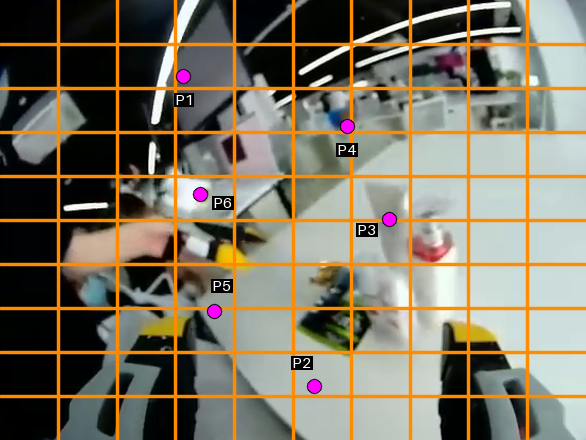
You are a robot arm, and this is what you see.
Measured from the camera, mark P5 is 478 millimeters away.
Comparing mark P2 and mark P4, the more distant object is mark P4.
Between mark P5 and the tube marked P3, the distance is 443 millimeters.
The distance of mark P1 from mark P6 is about 711 millimeters.
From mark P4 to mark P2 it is 2908 millimeters.
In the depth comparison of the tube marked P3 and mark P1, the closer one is the tube marked P3.
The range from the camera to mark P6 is 333 millimeters.
